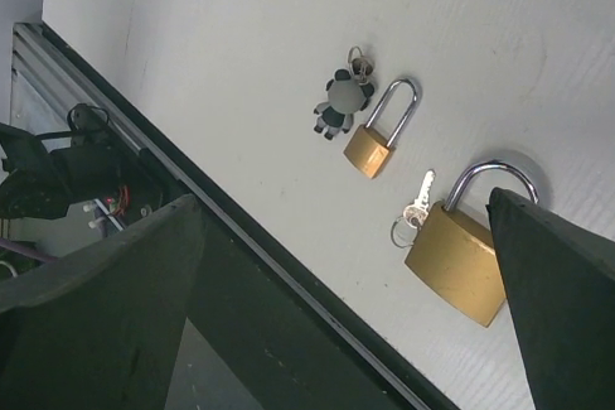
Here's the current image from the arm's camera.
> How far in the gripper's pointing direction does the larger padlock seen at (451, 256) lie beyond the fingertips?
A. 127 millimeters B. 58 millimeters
B
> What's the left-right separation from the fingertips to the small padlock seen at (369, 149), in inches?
0.6 inches right
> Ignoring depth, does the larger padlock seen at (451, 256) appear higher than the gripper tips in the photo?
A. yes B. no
B
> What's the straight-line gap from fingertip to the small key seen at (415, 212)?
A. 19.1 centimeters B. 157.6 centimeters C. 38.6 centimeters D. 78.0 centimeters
A
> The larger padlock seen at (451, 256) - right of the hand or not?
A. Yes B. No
A
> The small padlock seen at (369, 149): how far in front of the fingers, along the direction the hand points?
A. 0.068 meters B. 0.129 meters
B
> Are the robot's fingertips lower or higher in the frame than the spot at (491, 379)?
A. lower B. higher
B
